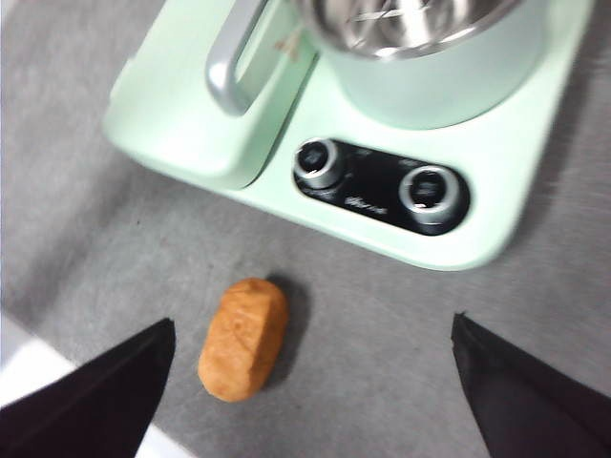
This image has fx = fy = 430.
Question: Let me know the length of the potato at <242, 343>. [centimeters] Number only.
Answer: 9.3

Question: What's the actual width across the potato at <242, 343>, in centimeters? Number only.
Answer: 5.6

Question: Camera distance of the potato at <242, 343>, in centimeters? Number only.
Answer: 31.5

